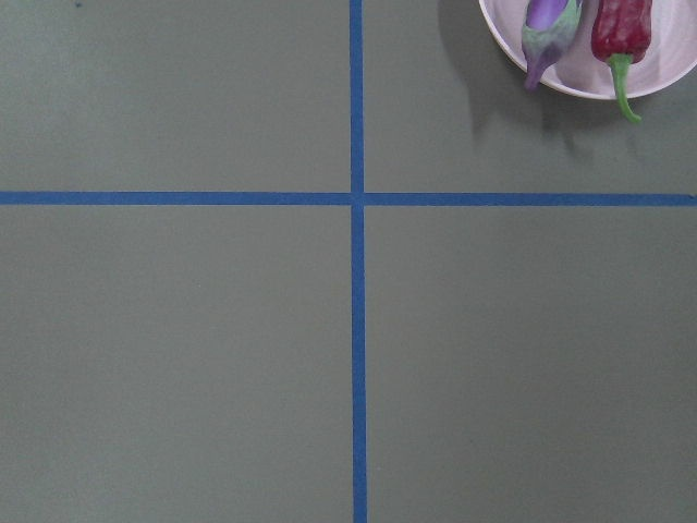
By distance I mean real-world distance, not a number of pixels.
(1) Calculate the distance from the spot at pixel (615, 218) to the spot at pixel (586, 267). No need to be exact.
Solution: 5 cm.
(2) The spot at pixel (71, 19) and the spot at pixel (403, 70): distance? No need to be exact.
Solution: 26 cm.
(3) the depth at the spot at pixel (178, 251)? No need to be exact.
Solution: 39 cm.
